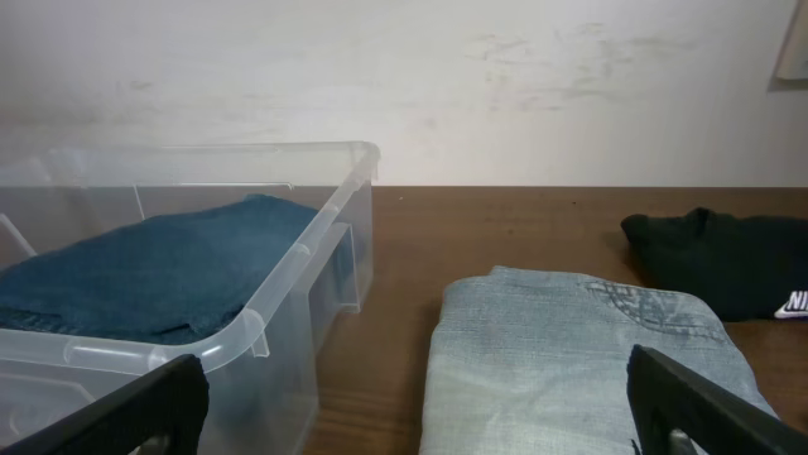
Input: If the image were rotated by two quarter turns, would the grey jeans at [537, 334] sit on the right or left?
Output: left
Input: Relative to the grey jeans at [537, 334], is steering to the left a move toward or away from it?
Output: away from
